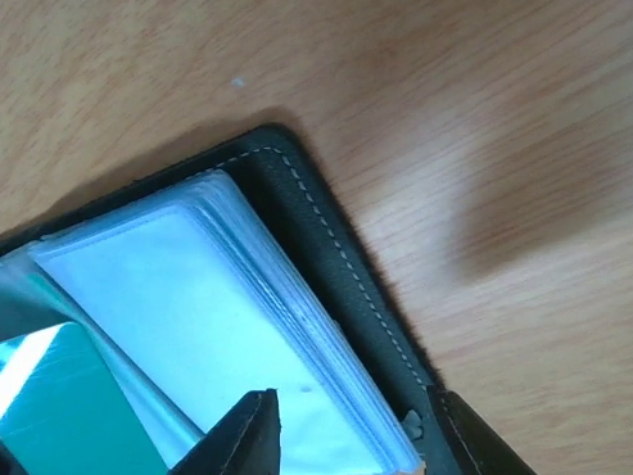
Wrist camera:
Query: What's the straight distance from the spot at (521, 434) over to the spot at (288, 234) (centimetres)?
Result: 8.4 centimetres
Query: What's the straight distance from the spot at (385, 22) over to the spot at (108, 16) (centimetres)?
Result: 5.1 centimetres
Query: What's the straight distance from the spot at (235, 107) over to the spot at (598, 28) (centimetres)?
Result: 6.2 centimetres
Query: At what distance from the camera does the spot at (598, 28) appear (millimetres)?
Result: I'd say 70 millimetres.
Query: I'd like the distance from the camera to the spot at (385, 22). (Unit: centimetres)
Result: Approximately 7.9 centimetres.
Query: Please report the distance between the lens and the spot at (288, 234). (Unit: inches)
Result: It's about 4.2 inches away.
